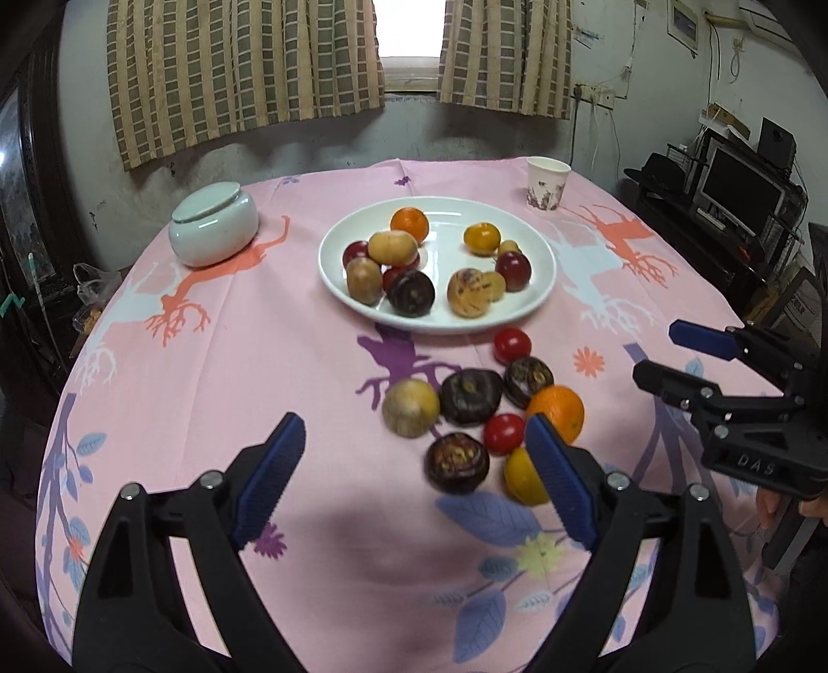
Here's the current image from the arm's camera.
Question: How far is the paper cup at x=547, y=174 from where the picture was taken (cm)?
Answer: 40.4 cm

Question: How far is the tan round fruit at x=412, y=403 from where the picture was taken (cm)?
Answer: 20.5 cm

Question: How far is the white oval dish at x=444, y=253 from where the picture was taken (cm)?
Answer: 36.6 cm

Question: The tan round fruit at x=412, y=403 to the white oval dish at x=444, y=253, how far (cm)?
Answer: 21.4 cm

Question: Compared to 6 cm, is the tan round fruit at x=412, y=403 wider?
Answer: No

